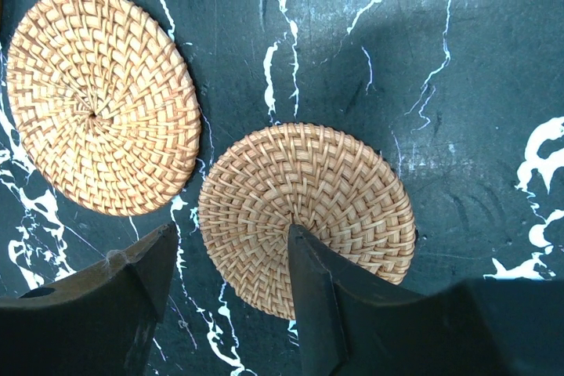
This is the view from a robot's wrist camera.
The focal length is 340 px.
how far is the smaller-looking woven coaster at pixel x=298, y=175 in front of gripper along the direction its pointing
1.1 centimeters
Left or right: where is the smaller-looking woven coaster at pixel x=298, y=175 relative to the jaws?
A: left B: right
B
